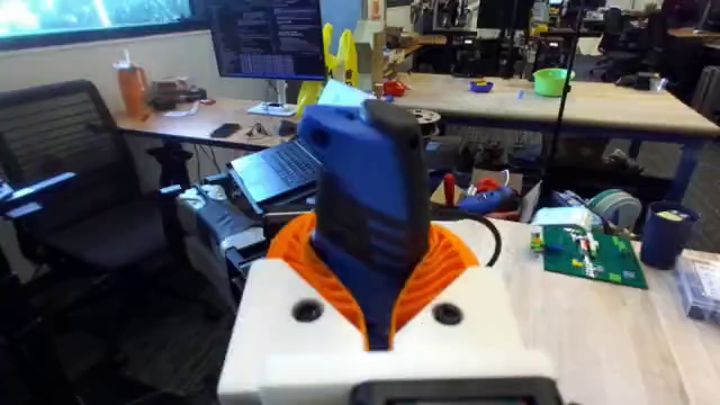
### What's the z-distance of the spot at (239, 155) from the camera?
I'd estimate 2713 millimeters.

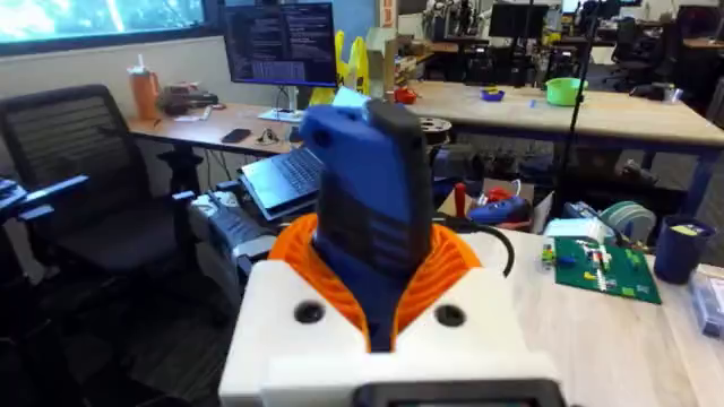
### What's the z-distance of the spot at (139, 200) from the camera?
I'd estimate 1885 millimeters.

